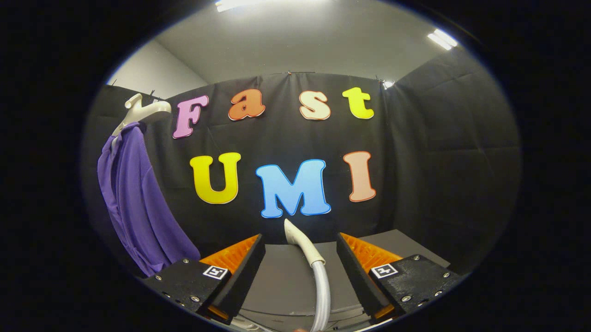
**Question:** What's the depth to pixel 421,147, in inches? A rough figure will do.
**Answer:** 23 in.

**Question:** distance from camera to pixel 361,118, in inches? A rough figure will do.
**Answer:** It's 32 in away.

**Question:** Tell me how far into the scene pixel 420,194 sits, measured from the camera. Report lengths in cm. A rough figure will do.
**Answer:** The depth is 60 cm.

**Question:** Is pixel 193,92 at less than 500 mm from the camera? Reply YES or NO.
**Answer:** NO

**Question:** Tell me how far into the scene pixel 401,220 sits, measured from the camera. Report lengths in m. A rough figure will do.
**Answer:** Its depth is about 0.68 m.

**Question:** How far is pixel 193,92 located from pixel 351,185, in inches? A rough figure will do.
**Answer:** roughly 49 in

